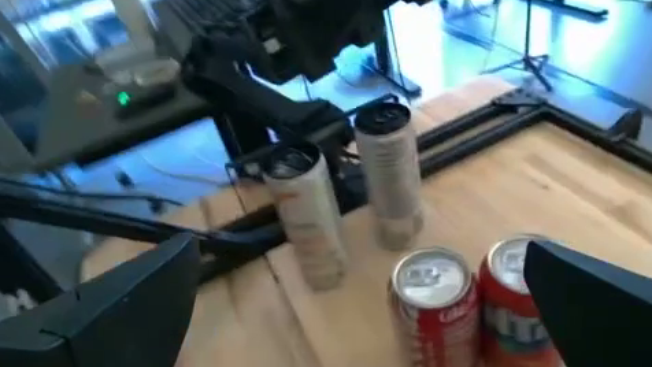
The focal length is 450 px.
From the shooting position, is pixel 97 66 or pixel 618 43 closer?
pixel 97 66

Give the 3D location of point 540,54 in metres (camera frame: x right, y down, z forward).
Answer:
(1.297, -0.784, 2.645)

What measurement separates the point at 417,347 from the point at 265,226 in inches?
13.96

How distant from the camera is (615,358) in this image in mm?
79

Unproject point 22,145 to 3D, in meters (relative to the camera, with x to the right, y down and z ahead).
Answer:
(-1.119, -0.139, 1.624)

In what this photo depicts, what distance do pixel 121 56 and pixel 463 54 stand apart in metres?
2.199

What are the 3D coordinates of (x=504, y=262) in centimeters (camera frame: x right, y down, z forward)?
(12.4, 5.5, 30.6)

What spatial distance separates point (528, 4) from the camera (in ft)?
10.042

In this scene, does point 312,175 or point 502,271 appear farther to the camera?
point 312,175

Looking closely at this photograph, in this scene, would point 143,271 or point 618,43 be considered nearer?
point 143,271

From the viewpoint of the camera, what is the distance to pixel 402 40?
124.15 inches

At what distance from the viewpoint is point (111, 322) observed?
6.9 centimetres

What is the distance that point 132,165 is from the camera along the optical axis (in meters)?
2.621

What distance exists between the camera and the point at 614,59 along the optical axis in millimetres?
2404

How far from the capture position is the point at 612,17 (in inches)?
110.25

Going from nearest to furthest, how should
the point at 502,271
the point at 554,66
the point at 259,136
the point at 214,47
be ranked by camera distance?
1. the point at 502,271
2. the point at 214,47
3. the point at 259,136
4. the point at 554,66

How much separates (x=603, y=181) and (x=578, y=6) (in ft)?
10.008

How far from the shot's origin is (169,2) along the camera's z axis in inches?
49.25

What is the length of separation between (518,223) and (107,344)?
546mm

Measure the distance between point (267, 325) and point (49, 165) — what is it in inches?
23.74

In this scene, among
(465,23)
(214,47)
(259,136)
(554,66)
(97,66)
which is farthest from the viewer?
(465,23)

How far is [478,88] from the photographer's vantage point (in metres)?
0.804

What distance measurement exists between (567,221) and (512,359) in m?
0.268
